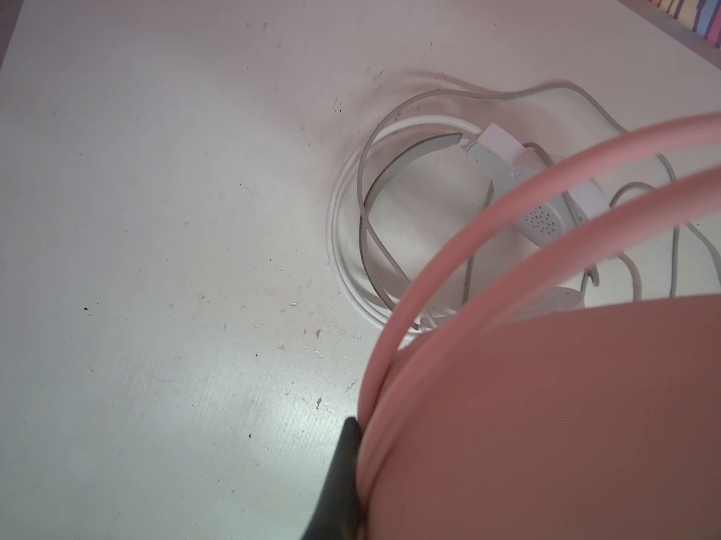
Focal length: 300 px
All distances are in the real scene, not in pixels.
As the crow flies, the spot at pixel <294, 347> to the spot at pixel <39, 505> is 25.1 cm.
As the crow flies, the spot at pixel <663, 34> to the spot at pixel <239, 406> is 56.6 cm.
As the crow flies, the spot at pixel <124, 288> to the spot at pixel <334, 89> is 24.8 cm.
Looking at the spot at pixel <124, 288> and the spot at pixel <663, 34>, what sits nearer the lens is the spot at pixel <124, 288>.
Looking through the camera, the spot at pixel <294, 347> is about 28.9 cm away.
The spot at pixel <260, 134> is at a depth of 26.9 cm.
The photo places the spot at pixel <334, 89> at a depth of 27.5 cm.
